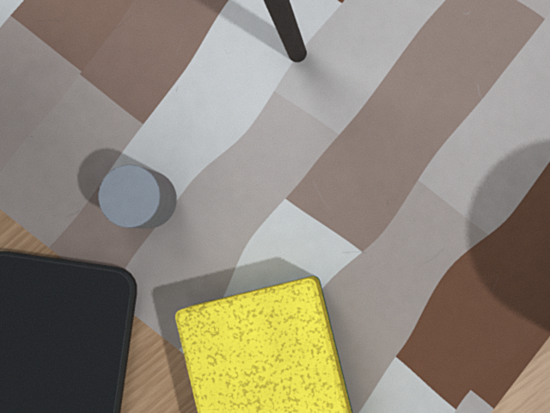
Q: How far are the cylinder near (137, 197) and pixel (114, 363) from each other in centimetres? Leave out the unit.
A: 8.5
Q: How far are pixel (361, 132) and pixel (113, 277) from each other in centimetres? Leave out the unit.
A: 13.8
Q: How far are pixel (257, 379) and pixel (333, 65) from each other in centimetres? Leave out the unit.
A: 15.3
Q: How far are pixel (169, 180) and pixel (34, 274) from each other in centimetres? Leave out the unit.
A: 7.9
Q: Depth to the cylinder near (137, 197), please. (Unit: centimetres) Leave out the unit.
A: 43.4
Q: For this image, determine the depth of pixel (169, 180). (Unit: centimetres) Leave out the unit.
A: 47.2
